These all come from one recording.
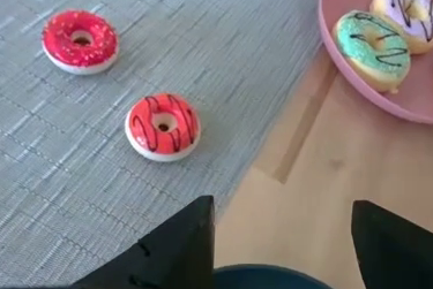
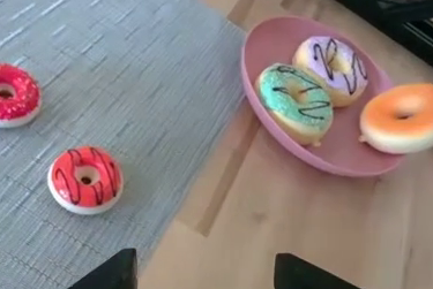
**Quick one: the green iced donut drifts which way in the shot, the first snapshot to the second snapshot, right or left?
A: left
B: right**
A

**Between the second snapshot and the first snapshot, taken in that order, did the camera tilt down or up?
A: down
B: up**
A

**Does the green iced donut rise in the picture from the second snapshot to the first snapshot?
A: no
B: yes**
B

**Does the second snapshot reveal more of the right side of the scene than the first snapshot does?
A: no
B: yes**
B

